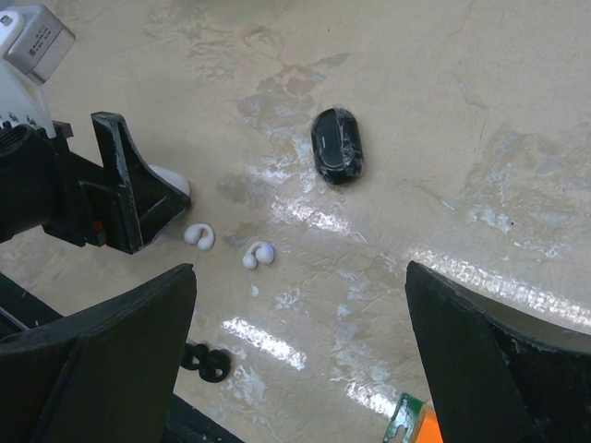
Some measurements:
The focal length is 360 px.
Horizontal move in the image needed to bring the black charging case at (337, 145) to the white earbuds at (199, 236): left.
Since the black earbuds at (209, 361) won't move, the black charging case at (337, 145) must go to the left in the image to meet it.
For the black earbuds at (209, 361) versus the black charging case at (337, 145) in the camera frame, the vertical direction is down.
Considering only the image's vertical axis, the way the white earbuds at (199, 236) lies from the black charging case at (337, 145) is down.
